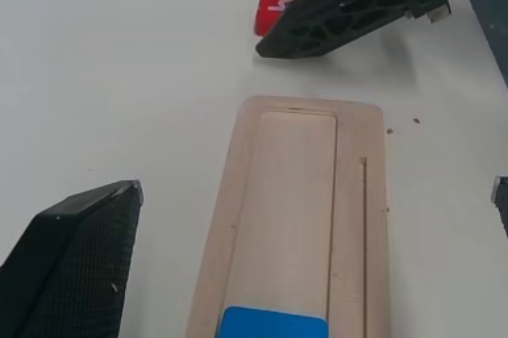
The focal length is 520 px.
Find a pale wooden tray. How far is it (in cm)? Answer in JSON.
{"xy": [296, 237], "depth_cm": 16.5}
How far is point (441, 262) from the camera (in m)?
0.162
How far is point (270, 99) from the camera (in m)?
0.214
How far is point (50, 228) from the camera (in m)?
0.075
